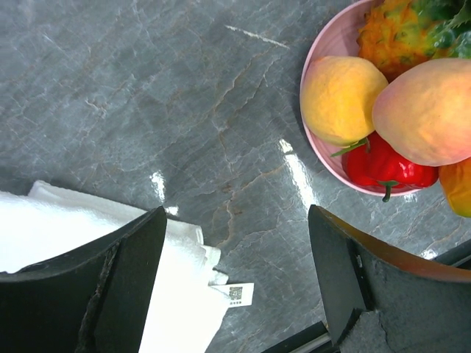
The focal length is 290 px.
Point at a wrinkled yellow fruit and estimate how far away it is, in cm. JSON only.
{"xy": [341, 88], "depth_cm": 22.6}
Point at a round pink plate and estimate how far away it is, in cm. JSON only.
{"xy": [335, 40], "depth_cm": 28.9}
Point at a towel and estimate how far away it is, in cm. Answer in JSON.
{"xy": [45, 223], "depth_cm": 22.9}
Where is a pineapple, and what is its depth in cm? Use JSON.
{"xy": [406, 33], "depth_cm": 21.8}
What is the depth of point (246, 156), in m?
0.297
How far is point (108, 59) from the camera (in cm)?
26.9
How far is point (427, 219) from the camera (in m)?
0.338
